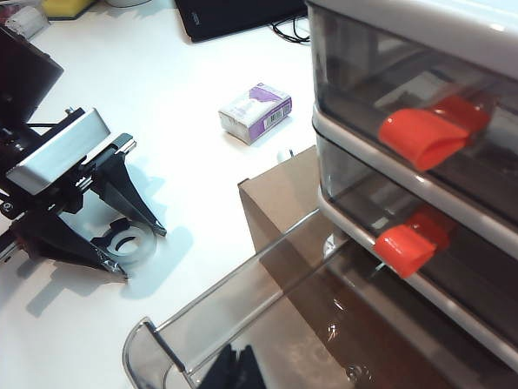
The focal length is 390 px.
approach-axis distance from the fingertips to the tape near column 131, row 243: 23.6cm
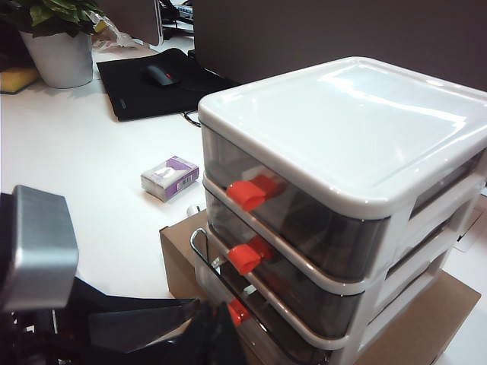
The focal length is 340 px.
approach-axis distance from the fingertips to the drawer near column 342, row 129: 11.5cm
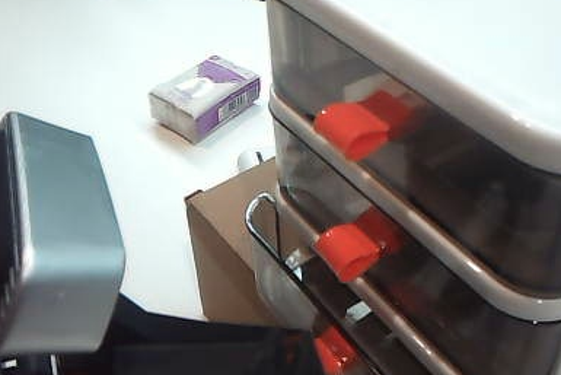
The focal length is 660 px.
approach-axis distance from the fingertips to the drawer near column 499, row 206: 6.7cm
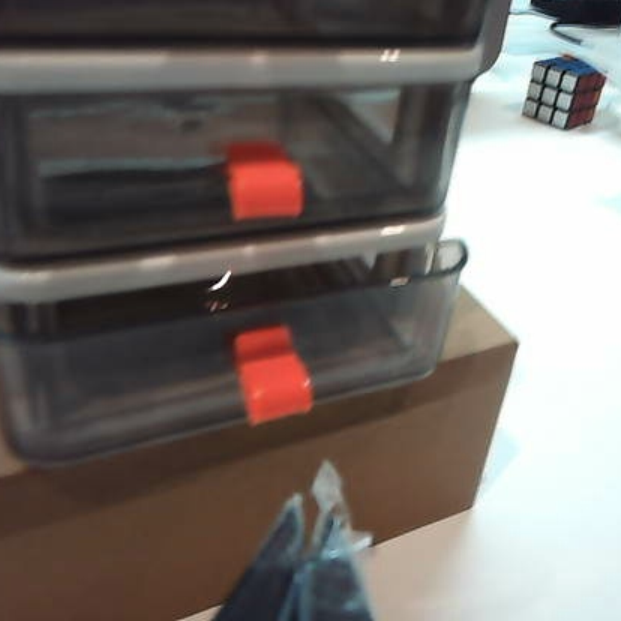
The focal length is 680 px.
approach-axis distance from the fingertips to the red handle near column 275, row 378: 8.0cm
